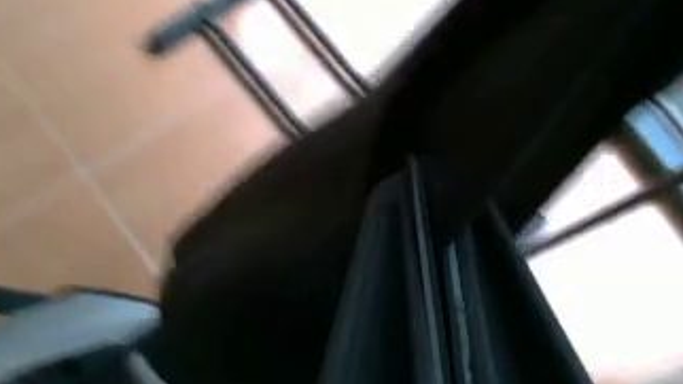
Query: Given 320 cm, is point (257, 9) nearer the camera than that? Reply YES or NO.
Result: YES.
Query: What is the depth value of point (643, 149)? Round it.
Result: 142 cm, roughly.
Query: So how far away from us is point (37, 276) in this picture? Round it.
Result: 120 cm.
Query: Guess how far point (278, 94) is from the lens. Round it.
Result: Close to 136 cm.
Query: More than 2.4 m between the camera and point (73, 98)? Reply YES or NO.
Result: NO.
